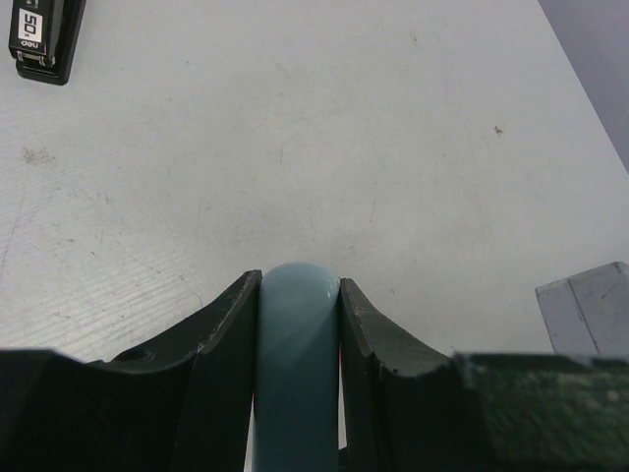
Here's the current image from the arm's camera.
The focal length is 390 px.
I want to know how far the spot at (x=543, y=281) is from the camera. Approximately 42.2 cm.
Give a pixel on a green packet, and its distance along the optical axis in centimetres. I can't find the green packet in this picture.
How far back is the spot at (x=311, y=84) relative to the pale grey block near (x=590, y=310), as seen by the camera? The spot at (x=311, y=84) is 27.1 cm farther back.
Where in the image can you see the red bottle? I don't see a red bottle.
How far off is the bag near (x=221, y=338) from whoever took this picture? This photo doesn't show any bag.
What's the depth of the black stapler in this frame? 26.2 cm.
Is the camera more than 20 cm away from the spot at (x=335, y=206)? yes
